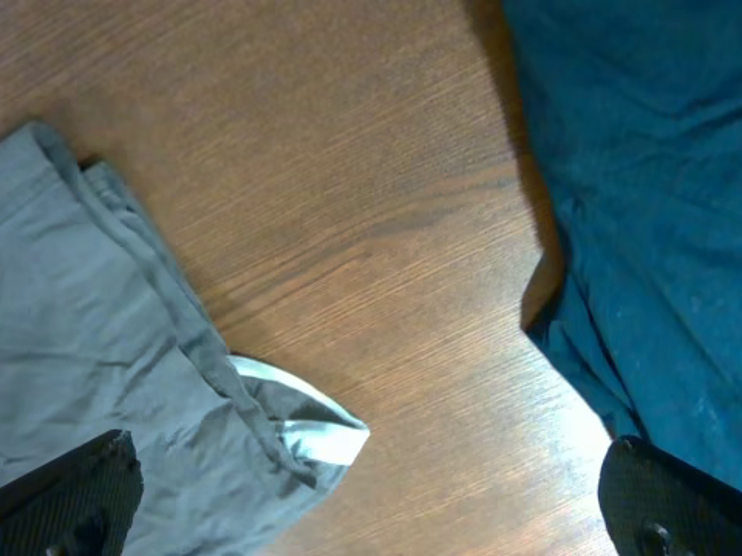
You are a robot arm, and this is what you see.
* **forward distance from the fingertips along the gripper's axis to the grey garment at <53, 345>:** 20.8 cm.
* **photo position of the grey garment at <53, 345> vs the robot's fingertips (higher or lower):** Higher.
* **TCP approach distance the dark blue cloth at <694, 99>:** 20.9 cm.
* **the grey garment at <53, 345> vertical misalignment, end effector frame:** 10.8 cm down.
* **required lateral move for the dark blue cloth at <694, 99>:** Right.
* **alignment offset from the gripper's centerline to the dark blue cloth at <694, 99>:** 17.1 cm right, 4.7 cm up.
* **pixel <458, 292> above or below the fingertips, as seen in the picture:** Above.
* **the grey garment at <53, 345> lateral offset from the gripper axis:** 21.2 cm left.
